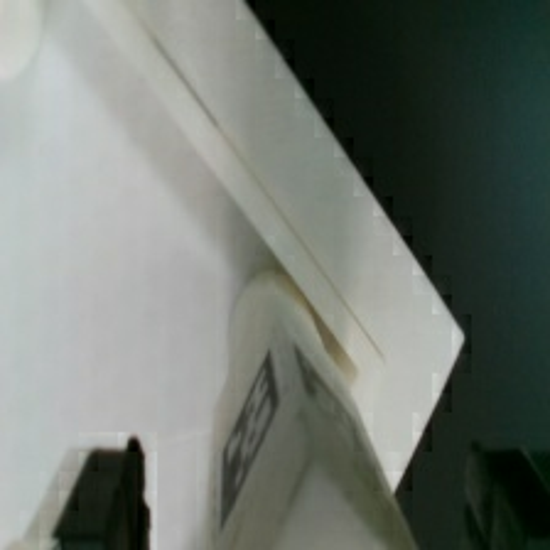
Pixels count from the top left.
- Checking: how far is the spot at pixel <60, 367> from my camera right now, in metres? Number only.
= 0.143
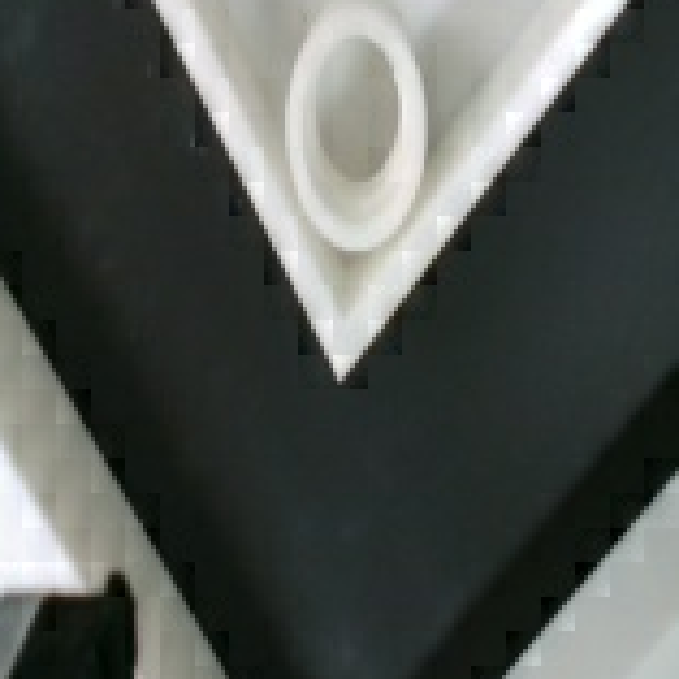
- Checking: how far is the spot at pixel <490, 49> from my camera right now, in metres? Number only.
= 0.199
